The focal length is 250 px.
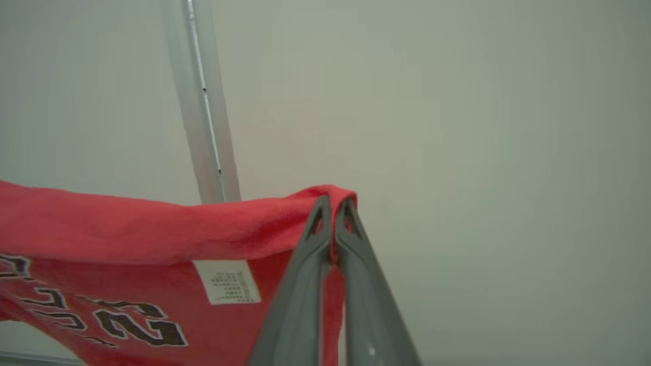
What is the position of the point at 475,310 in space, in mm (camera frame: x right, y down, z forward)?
(291, 250, 480)

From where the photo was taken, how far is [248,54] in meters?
0.38

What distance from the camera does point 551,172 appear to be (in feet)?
1.31

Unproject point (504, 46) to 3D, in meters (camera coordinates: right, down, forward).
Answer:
(0.258, -0.196, 0.352)

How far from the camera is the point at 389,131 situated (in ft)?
1.32

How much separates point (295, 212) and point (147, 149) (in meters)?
0.45

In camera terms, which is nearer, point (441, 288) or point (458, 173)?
point (458, 173)

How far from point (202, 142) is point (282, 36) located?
218 mm

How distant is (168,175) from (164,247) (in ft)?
1.26

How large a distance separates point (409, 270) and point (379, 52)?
37.8 cm

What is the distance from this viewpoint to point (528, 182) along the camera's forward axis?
0.41m

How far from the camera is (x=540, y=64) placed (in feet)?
1.17

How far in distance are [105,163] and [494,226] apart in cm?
71.9

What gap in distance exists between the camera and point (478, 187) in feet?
1.37

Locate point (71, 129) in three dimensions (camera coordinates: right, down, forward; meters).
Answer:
(-0.471, -0.098, 0.445)

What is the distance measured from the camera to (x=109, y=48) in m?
0.39

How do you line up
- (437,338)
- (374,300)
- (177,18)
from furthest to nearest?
1. (437,338)
2. (177,18)
3. (374,300)

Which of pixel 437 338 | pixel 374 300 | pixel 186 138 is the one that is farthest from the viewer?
pixel 437 338

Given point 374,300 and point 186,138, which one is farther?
point 186,138

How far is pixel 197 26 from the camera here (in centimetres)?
37.0

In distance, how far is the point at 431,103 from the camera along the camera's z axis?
0.38 meters

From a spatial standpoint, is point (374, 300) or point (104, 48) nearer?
point (374, 300)

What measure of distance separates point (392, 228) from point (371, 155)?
0.14 m
